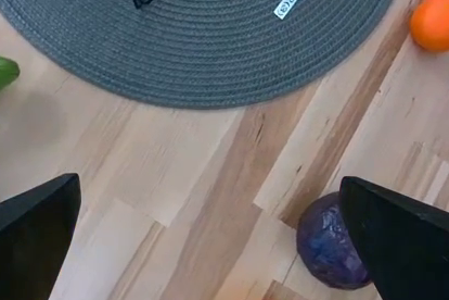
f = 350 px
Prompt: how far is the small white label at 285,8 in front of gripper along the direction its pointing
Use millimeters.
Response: 192 mm

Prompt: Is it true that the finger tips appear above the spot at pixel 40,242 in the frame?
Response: yes

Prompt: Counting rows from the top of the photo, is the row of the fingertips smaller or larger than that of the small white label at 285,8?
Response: larger

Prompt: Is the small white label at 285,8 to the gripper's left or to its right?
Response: right

